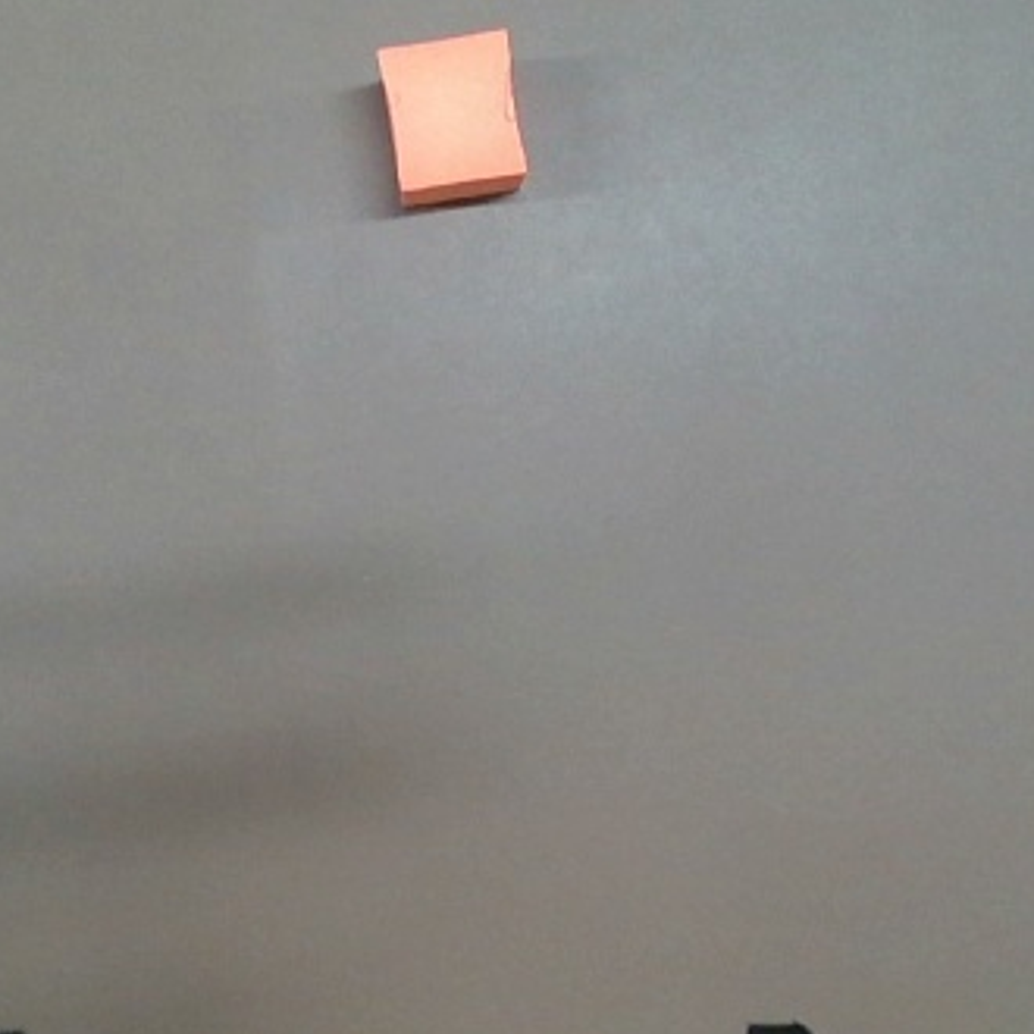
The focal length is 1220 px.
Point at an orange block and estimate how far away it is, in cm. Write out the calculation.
Position in the image: (452, 117)
Opposite edges: (442, 40), (465, 201)
Size in pixels = sqrt((465 - 442)^2 + (201 - 40)^2) = 163 px
Actual size ≈ 7.1 cm
Distance from the camera = focal length * actual size / size in pixels = 1220 * 7.1 / 163 = 53.1 cm
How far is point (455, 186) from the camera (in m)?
0.575
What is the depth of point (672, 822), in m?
0.674
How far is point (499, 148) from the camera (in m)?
0.557
